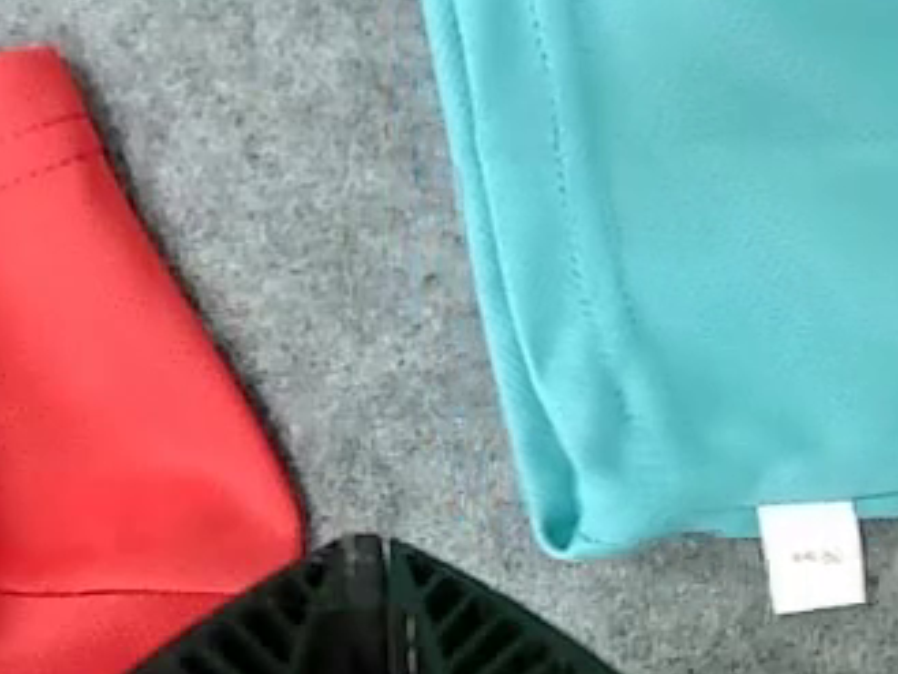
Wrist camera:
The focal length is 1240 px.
Quick check: width of the small white tag at (812, 541)? Answer in inches.
0.6 inches.
Tell me how far into the scene the small white tag at (812, 541) sits, measured from the camera.
[A] 8.3 inches
[B] 4.7 inches
[C] 15.0 inches
A
